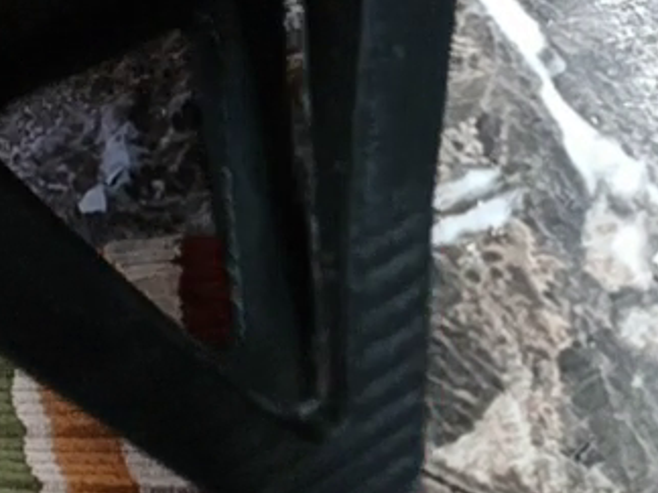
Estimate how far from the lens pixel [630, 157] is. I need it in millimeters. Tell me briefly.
The distance from the camera to pixel [630, 157] is 99mm.
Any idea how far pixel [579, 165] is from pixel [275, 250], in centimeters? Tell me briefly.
A straight line from pixel [579, 165] to pixel [275, 250] would be 5.4cm long.
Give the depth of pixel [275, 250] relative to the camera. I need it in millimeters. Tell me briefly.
In camera coordinates, pixel [275, 250] has a depth of 72mm.
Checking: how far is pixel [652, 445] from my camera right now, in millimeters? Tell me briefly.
Seen from the camera, pixel [652, 445] lies at a depth of 94mm.
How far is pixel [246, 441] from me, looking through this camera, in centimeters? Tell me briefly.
The distance from the camera to pixel [246, 441] is 6.2cm.
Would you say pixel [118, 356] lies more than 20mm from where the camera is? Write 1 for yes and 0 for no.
1
